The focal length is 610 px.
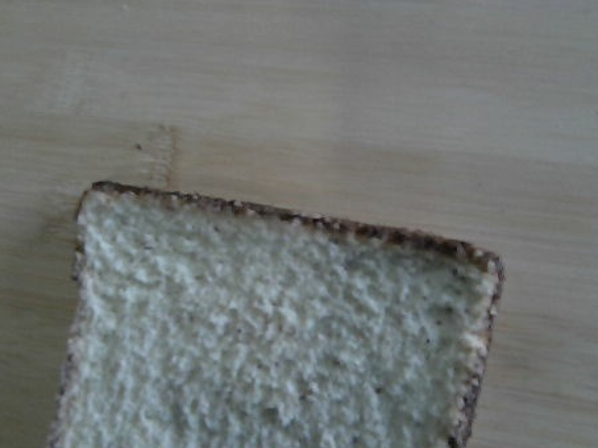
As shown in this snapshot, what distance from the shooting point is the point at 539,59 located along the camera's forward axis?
0.156 m

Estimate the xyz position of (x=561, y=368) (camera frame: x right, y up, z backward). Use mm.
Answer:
(65, -36, -147)

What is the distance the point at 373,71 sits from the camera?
0.542 feet

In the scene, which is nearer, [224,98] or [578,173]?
[578,173]

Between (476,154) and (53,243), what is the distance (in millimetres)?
122

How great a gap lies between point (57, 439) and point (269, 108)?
105 mm

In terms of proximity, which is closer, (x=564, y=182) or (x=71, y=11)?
(x=564, y=182)

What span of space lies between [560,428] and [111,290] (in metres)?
0.120

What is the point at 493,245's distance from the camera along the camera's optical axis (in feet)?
0.504

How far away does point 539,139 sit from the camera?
154 millimetres

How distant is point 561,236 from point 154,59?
12.2 centimetres

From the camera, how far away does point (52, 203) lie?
0.598 ft

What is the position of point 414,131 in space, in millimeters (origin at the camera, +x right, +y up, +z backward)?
(30, 24, -161)

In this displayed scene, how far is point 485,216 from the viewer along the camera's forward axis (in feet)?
0.508

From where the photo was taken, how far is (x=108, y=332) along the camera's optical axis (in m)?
0.161

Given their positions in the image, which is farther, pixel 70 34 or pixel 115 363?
pixel 70 34

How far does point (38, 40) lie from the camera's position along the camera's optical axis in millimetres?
189

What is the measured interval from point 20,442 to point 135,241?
0.236ft

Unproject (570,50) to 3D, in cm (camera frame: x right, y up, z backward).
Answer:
(6.9, 4.4, -15.5)

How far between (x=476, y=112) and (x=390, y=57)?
0.090ft

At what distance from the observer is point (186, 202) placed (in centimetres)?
16.1
